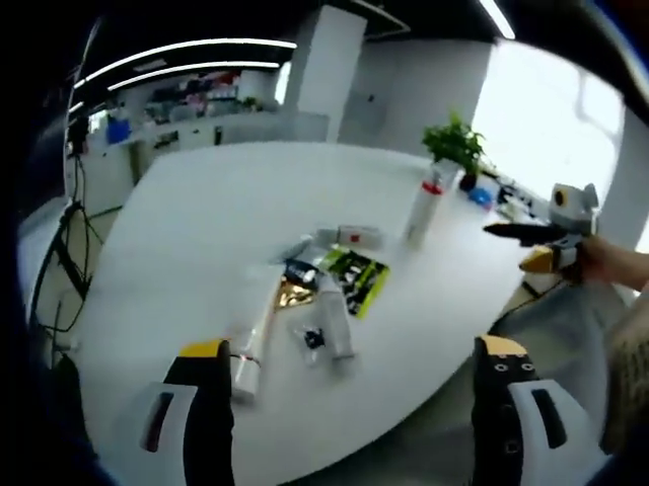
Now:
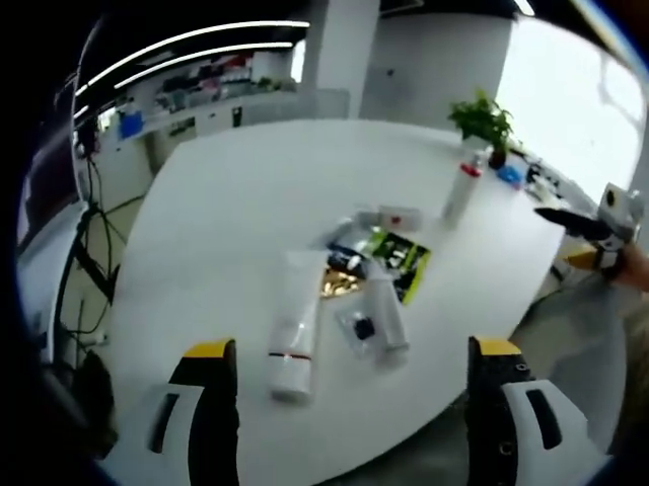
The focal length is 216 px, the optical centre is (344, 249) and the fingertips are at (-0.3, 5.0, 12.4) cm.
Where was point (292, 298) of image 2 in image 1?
[247, 308]
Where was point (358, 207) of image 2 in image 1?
[319, 225]
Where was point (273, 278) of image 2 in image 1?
[232, 290]
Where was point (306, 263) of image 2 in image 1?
[264, 276]
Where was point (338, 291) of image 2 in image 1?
[291, 302]
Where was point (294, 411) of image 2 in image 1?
[248, 414]
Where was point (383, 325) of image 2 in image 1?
[332, 335]
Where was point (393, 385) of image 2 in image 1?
[344, 394]
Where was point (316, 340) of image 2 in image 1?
[267, 348]
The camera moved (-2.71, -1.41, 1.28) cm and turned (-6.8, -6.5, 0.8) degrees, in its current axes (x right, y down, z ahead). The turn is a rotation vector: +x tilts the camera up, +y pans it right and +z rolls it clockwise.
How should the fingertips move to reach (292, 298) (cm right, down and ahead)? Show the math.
In image 1: (247, 308)
Lens distortion: too large to triangulate
Estimated depth ≈ 22.4 cm
Right of the camera ≈ -5.7 cm
Down from the camera ≈ 5.3 cm
From the fingertips = (right, down, depth) − fingertips = (-5.7, 5.3, 22.4) − (-0.3, 5.0, 12.4) = (-5.4, 0.3, 10.0) cm
Would closing now pinch that exact spot? no
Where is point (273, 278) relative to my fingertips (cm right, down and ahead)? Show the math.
In image 1: (232, 290)
Lens distortion: too large to triangulate
Estimated depth ≈ 26.6 cm
Right of the camera ≈ -9.3 cm
Down from the camera ≈ 3.9 cm
From the fingertips = (right, down, depth) − fingertips = (-9.3, 3.9, 26.6) − (-0.3, 5.0, 12.4) = (-9.0, -1.1, 14.2) cm
Would closing now pinch that exact spot? no
